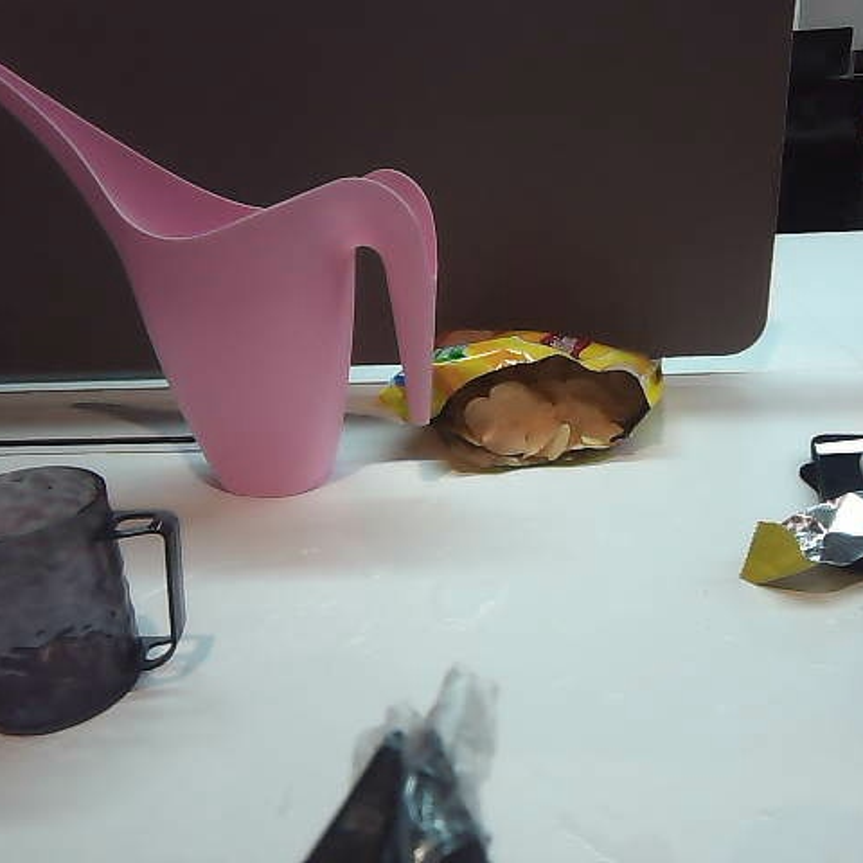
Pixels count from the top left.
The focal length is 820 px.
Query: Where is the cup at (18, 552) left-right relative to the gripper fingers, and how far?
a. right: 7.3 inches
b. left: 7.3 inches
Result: b
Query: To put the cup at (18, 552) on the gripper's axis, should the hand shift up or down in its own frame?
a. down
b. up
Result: a
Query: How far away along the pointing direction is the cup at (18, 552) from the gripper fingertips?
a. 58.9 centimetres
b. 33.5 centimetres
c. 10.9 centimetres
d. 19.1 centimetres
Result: d
